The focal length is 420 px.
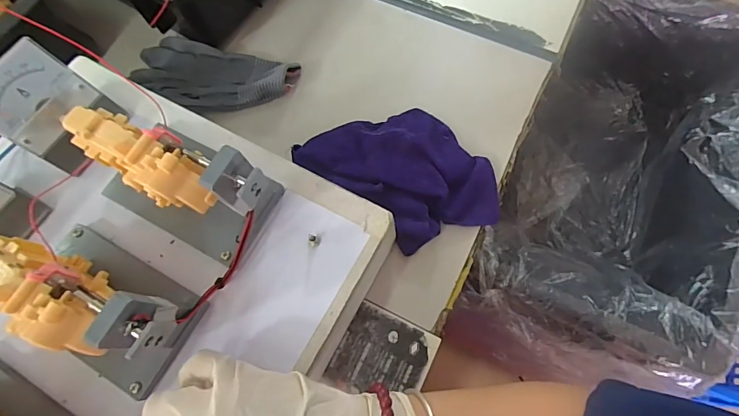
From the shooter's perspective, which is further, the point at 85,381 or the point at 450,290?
the point at 450,290

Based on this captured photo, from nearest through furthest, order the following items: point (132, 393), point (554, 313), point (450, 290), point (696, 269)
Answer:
point (132, 393), point (450, 290), point (554, 313), point (696, 269)

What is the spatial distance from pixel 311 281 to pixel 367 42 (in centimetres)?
27.9

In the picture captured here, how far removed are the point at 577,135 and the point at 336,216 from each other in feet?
2.081

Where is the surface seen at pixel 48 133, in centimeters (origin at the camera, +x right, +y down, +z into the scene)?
(-23.3, -5.5, 31.1)

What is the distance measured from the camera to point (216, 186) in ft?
0.793

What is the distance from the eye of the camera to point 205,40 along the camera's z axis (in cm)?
43.5

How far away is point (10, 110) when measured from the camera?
11.54 inches

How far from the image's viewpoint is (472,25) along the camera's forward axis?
44.2 cm

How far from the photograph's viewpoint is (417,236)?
36.1 cm

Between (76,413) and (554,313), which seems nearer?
(76,413)

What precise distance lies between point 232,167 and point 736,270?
1.841 feet

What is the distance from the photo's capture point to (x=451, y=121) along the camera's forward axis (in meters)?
0.420

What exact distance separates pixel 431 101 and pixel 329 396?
0.965 feet

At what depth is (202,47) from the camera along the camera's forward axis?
43.8 cm

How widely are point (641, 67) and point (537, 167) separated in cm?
23.9

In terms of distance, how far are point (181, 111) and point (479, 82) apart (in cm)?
28.2

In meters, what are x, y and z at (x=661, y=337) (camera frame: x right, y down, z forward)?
(0.319, 0.141, 0.456)

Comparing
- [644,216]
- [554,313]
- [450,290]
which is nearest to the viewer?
[450,290]

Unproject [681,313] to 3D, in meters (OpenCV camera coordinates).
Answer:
(0.346, 0.117, 0.460)

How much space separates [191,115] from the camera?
349 millimetres

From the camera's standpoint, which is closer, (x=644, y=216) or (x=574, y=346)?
(x=574, y=346)

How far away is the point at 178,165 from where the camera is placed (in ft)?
0.830
